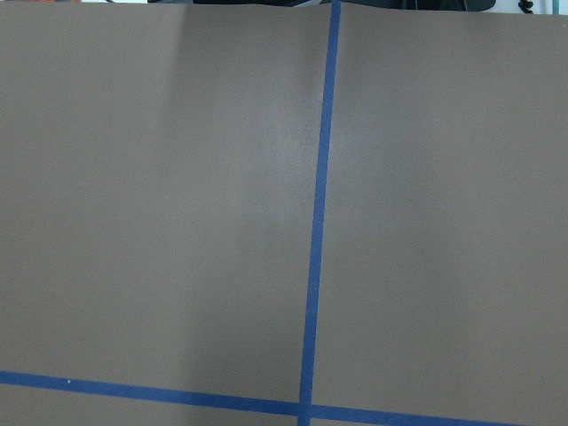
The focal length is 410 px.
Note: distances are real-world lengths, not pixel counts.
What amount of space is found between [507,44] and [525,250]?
213 millimetres

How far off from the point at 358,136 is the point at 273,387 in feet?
0.79

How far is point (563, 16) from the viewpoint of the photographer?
42.1cm

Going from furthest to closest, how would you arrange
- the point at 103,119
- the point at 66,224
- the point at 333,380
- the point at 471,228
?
the point at 103,119 → the point at 66,224 → the point at 471,228 → the point at 333,380

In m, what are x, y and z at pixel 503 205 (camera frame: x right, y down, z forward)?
(0.198, -0.006, 0.369)

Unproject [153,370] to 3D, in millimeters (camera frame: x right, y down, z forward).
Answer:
(-111, 135, 348)

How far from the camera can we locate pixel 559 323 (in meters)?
0.34

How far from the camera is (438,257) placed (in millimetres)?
359

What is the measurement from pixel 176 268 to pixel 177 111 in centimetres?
16.1

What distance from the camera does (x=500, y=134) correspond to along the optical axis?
0.39 meters

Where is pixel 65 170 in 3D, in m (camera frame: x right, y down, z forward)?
(-0.218, -0.041, 0.408)

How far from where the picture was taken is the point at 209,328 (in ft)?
1.17

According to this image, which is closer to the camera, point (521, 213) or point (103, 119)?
point (521, 213)

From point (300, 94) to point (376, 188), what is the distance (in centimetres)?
12.4

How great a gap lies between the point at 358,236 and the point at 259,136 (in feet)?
0.45

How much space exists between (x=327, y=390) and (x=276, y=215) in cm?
15.6

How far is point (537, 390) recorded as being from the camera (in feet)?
1.07

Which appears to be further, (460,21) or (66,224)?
(460,21)

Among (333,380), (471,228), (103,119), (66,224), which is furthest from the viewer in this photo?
(103,119)

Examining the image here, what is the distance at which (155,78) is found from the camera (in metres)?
0.43

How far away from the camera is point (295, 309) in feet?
1.16

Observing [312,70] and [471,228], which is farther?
[312,70]

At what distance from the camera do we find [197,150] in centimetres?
40.5
